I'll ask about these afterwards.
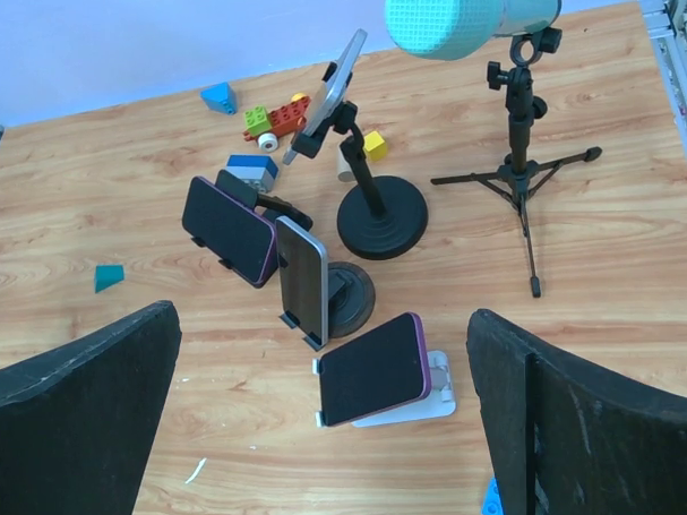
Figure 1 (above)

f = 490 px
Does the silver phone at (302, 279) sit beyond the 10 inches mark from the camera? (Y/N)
Y.
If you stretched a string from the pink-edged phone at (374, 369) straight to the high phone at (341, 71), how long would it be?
9.6 inches or so.
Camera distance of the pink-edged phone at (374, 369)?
Roughly 16.6 inches from the viewpoint.
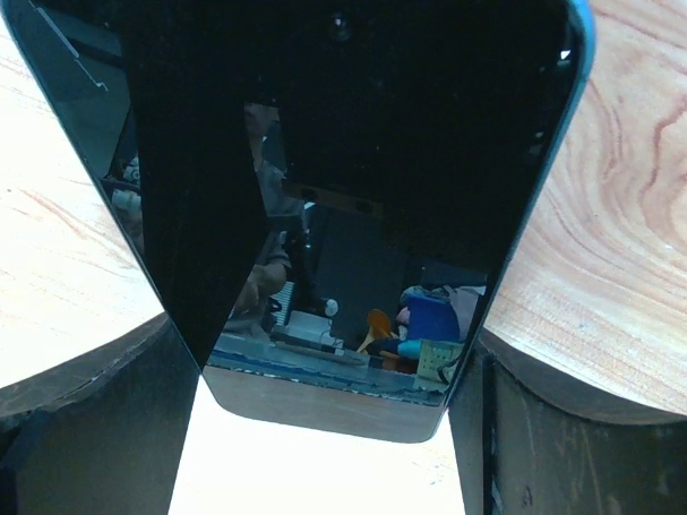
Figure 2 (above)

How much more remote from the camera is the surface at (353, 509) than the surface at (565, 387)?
4.3 inches behind.
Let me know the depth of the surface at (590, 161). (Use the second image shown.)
The depth is 5.0 inches.
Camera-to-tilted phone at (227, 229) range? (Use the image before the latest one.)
Around 21.5 inches.
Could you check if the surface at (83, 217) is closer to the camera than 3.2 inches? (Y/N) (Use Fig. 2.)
N.
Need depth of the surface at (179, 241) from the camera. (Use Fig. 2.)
Depth: 4.0 inches.
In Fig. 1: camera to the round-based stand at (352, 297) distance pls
21.8 inches from the camera.
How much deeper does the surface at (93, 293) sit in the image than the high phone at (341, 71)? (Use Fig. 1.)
Something like 13.6 inches.
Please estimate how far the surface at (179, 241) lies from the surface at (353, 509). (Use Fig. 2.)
About 5.6 inches apart.
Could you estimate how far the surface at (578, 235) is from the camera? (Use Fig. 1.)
I'd say 20.7 inches.
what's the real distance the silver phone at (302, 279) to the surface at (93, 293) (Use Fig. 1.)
approx 14.8 inches
